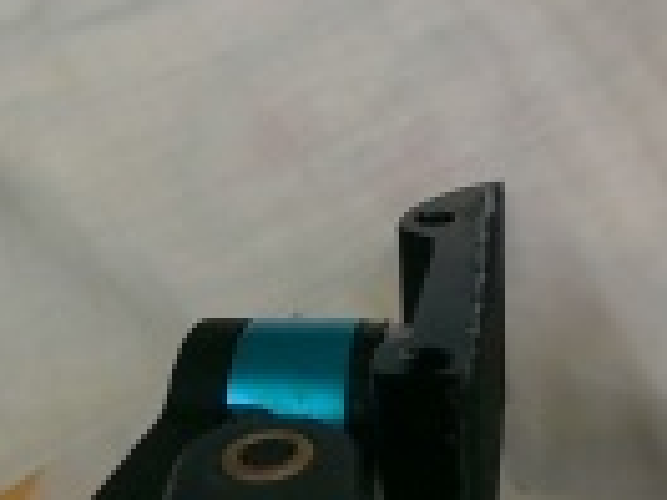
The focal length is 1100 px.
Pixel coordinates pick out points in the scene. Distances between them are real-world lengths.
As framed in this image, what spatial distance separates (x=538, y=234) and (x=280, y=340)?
0.274ft

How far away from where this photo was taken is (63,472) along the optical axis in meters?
0.15

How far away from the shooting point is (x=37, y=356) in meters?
0.17

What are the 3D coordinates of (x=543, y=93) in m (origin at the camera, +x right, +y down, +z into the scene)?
(0.033, -0.025, 0.170)

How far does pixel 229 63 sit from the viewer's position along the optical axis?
184mm

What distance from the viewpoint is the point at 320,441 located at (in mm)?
72

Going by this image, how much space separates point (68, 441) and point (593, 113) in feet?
0.29

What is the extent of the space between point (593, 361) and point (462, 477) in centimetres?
8.1

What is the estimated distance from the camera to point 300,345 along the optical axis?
0.08 metres

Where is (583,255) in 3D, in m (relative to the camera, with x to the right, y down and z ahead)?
(0.037, 0.001, 0.158)

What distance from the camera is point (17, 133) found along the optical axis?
7.35 inches

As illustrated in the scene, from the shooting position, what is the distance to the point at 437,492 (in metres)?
0.07

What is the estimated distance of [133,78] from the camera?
187 mm

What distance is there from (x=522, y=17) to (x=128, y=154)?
66mm

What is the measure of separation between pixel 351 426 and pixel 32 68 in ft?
0.43

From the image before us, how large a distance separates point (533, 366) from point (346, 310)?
0.094 feet

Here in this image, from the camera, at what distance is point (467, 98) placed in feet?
0.56

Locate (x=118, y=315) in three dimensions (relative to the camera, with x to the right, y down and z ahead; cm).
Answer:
(-3.0, 1.0, 17.0)
